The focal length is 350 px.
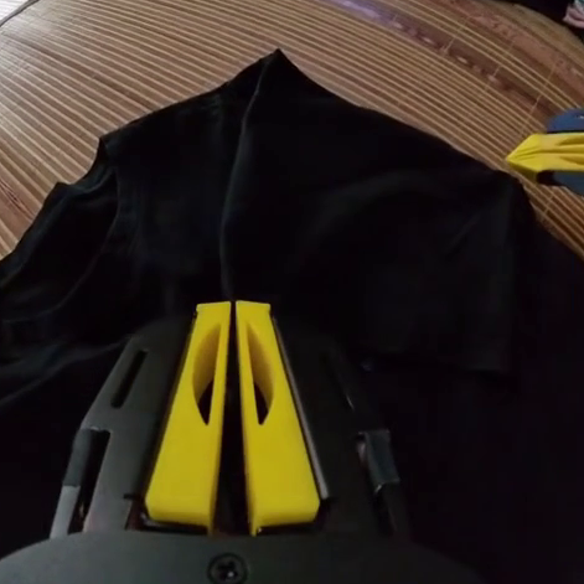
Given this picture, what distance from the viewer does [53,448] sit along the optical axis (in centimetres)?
21.4

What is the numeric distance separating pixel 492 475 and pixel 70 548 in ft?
1.00

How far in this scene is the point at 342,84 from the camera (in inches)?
13.73

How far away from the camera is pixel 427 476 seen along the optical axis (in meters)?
0.24

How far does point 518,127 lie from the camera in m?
0.35

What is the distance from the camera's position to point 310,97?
1.032 ft

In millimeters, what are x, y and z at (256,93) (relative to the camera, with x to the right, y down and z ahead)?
(-29, -195, 311)

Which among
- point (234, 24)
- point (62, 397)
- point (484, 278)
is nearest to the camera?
point (62, 397)

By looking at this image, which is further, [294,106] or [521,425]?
[294,106]

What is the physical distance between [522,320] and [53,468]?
16.14 inches

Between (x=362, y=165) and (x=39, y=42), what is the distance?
19.90 inches

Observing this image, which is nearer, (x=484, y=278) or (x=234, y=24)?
(x=484, y=278)

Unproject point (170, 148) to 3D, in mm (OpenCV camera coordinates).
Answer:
(-110, -138, 300)

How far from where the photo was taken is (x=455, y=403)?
0.835 feet

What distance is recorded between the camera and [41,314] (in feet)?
0.81

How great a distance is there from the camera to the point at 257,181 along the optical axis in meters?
0.29

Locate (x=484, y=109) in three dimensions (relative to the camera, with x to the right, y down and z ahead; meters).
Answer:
(0.232, -0.209, 0.351)

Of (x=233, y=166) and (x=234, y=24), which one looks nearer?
(x=233, y=166)

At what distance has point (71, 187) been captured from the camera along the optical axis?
0.905ft

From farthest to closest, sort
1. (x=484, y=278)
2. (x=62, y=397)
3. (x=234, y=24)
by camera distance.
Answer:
(x=234, y=24), (x=484, y=278), (x=62, y=397)

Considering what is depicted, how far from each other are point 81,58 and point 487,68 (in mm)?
524

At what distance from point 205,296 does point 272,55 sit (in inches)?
10.41

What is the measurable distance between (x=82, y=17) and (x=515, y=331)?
0.68 metres
